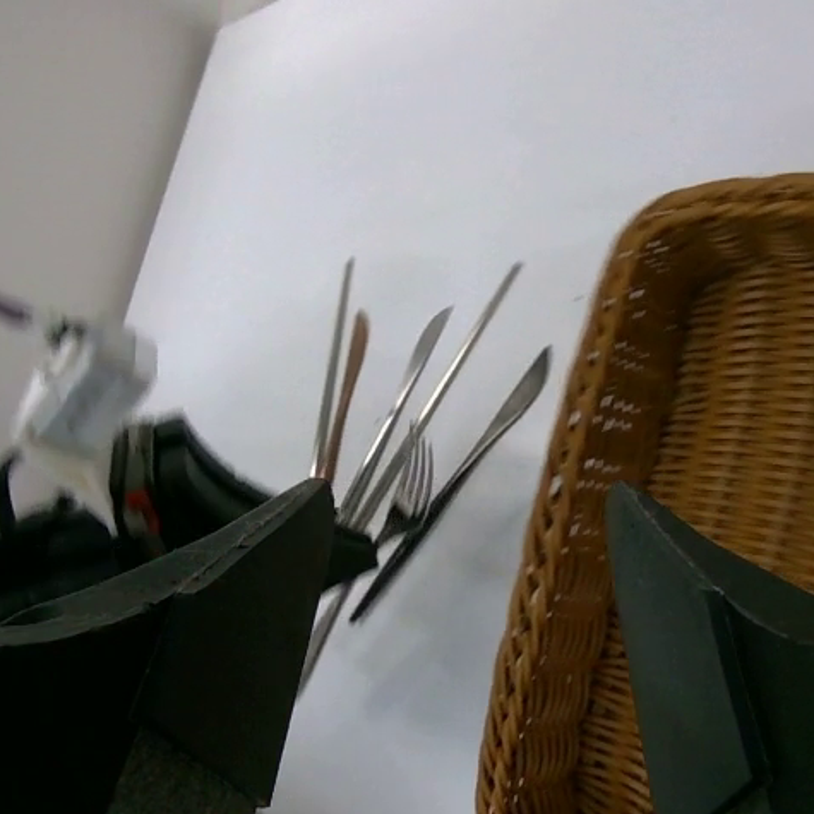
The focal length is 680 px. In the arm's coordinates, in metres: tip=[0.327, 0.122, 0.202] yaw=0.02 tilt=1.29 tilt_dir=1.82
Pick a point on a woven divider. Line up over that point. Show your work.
Woven divider: pixel (780, 329)
Spot straight below the gripper: (754, 566)
Offset right in the picture ≈ 0.028 m
Offset up in the picture ≈ 0.097 m
Picture right, in the arm's axes = (cos(yaw), sin(yaw)) = (cos(0.02), sin(0.02)) = (1.000, 0.020)
Picture up, in the arm's axes = (-sin(yaw), cos(yaw)) = (-0.020, 1.000)
Move = offset right · picture right + offset up · picture up = 0.028 · (1.000, 0.020) + 0.097 · (-0.020, 1.000) = (0.026, 0.098) m
New position = tip + move = (0.327, 0.122) + (0.026, 0.098) = (0.353, 0.220) m
Length of the move = √(0.026² + 0.098²) = 0.101 m
Lined up already (within 0.02 m)? 0.101 ≥ 0.02, so no
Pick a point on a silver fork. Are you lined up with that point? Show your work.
Silver fork: pixel (412, 497)
Spot straight below the gripper: (754, 566)
Offset right in the picture ≈ -0.205 m
Offset up in the picture ≈ 0.055 m
Picture right, in the arm's axes = (cos(yaw), sin(yaw)) = (cos(0.02), sin(0.02)) = (1.000, 0.020)
Picture up, in the arm's axes = (-sin(yaw), cos(yaw)) = (-0.020, 1.000)
Move = offset right · picture right + offset up · picture up = -0.205 · (1.000, 0.020) + 0.055 · (-0.020, 1.000) = (-0.206, 0.051) m
New position = tip + move = (0.327, 0.122) + (-0.206, 0.051) = (0.121, 0.173) m
Length of the move = √((-0.206)² + 0.051²) = 0.212 m
Lined up (within 0.02 m)? 0.212 ≥ 0.02, so no
